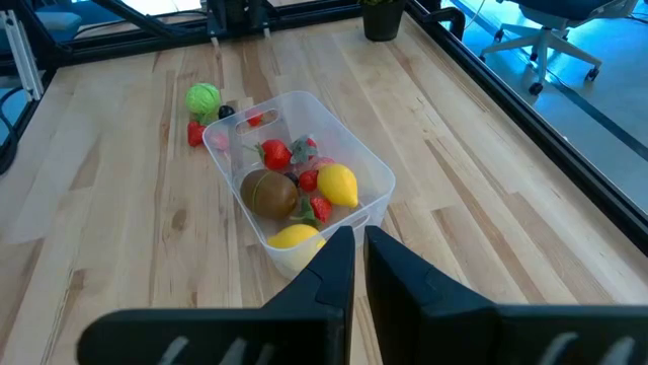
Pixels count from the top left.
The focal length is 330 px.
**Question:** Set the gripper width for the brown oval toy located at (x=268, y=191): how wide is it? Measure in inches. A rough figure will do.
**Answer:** 2 inches.

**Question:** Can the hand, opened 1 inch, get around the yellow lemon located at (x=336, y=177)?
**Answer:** No.

